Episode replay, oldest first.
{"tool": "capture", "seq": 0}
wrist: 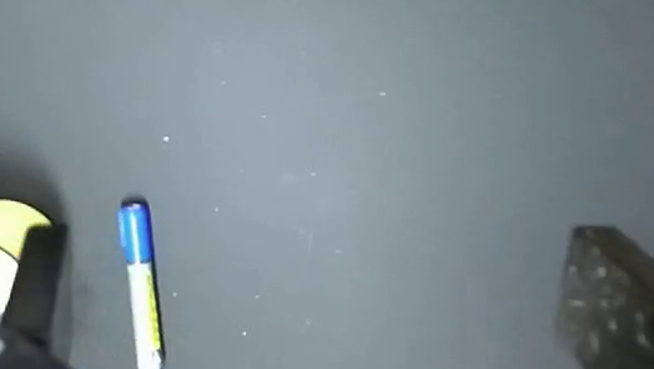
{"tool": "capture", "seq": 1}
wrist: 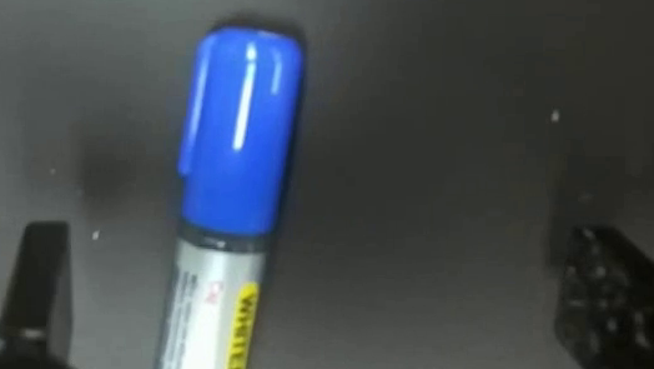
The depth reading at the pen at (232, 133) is 16.9 cm.
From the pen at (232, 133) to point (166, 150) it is 2.0 cm.
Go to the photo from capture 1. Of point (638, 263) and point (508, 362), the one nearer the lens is point (638, 263).
